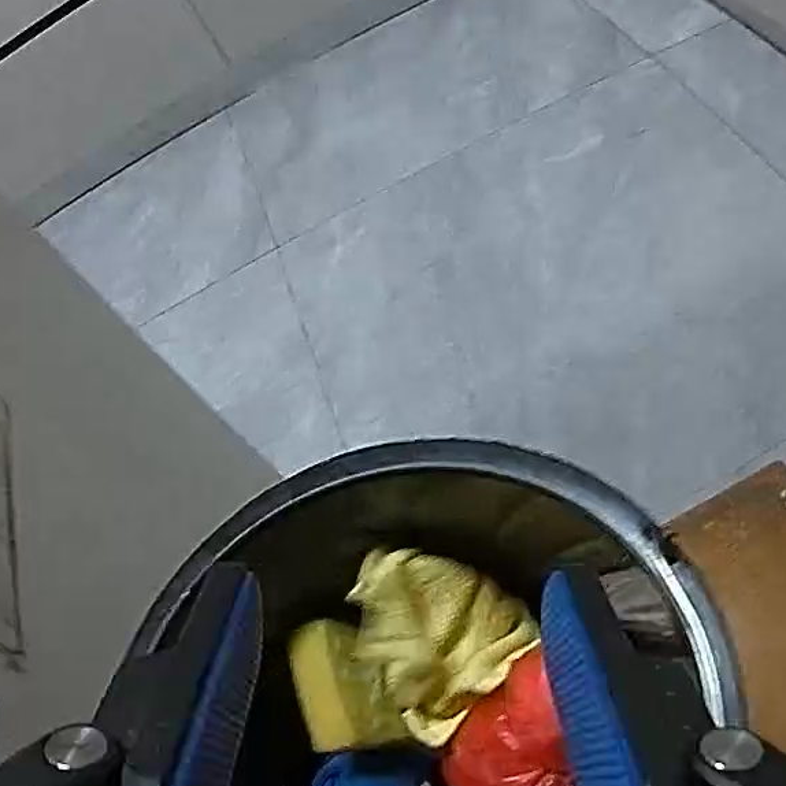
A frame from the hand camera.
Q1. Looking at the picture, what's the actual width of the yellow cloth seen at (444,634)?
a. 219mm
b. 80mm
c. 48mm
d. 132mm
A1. b.

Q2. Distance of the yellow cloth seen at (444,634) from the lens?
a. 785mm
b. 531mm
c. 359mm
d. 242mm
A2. c.

